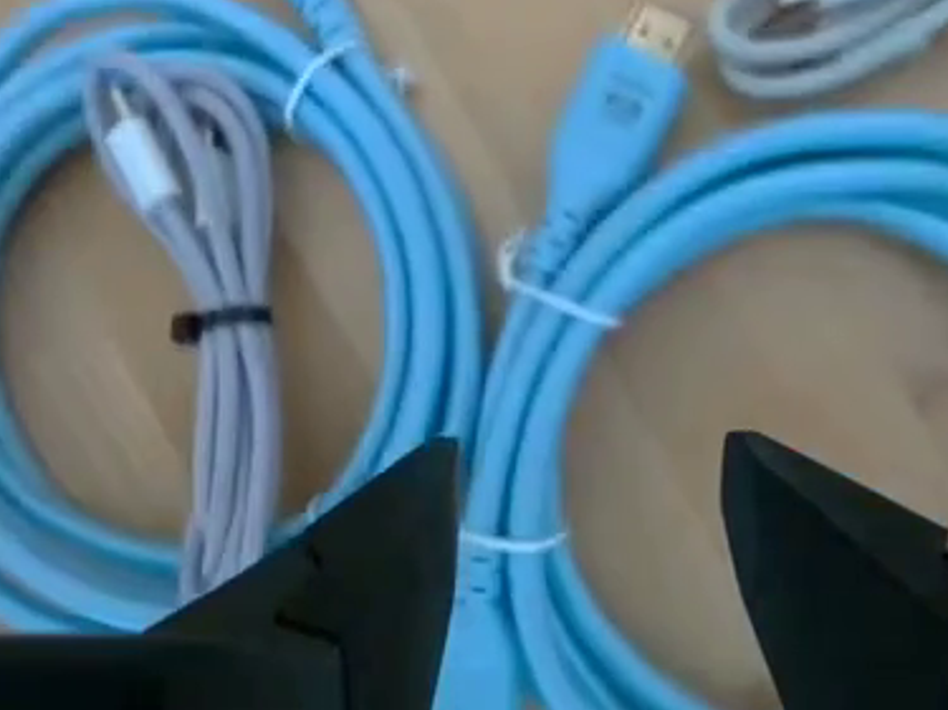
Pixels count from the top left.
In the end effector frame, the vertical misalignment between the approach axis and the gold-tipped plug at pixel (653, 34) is 2.1 inches up.
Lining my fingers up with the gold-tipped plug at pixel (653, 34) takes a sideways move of 0.7 inches to the right.
